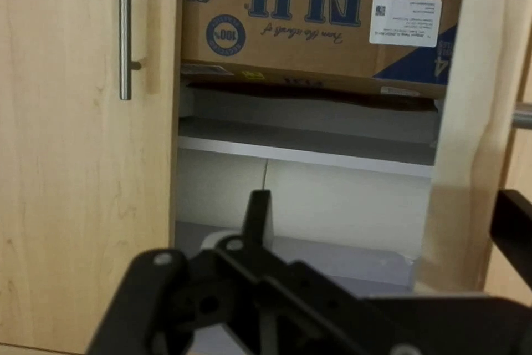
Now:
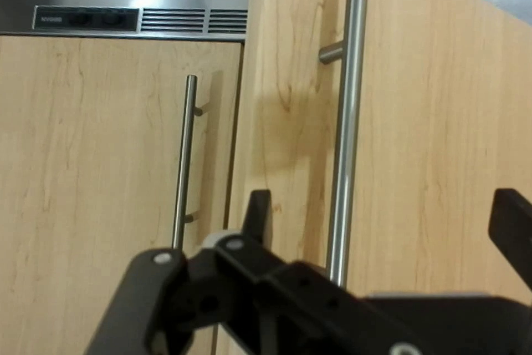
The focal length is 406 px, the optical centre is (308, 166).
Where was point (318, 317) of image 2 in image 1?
on the gripper
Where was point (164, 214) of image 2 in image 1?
[109, 62]
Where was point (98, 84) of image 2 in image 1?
out of view
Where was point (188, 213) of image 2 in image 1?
[134, 60]
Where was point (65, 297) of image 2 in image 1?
[16, 145]
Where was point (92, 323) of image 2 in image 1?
[48, 170]
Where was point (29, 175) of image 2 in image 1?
out of view
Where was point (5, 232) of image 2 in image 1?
out of view
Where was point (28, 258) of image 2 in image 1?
out of view
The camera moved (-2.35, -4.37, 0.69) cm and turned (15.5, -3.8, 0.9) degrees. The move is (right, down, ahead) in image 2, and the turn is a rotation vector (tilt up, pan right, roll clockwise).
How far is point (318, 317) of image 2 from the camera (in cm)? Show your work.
Match in image 1: it moves with the camera, so can't triangulate
Depth ≈ 8.1 cm
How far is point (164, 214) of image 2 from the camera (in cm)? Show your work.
Match in image 1: (109, 62)
Lens distortion: small
Corrected for the turn = (109, 62) rotated by (-15.5, 3.8, -0.9) degrees = (146, 178)
Shift in y = 178 − 214 = -36 px
Pixels from centre = 178 − 166 = 12 px
Depth = (focal length × move down − pixels from centre × move ahead) ÷ shift = (406 × (-4.37) − 12 × 0.69) ÷ (-36) = (-1774.22 − 8.28) ÷ (-36) = -1782.5 ÷ (-36) = 49.5 cm
